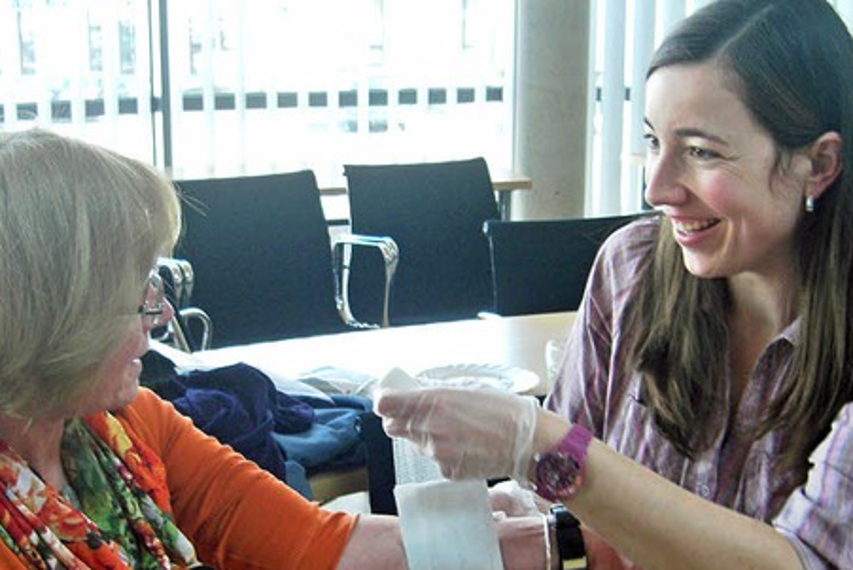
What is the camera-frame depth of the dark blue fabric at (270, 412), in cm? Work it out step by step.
Edges: (142, 382), (363, 451)
Physical size parallel to the image plane ≈ 36.8 cm
Size in the image = √((363 - 142)² + (451 - 382)²) = 232 px
Focal length ≈ 1380 px
Distance = focal length · physical size / size in the image = 1380 · 36.8 / 232 = 218.9 cm
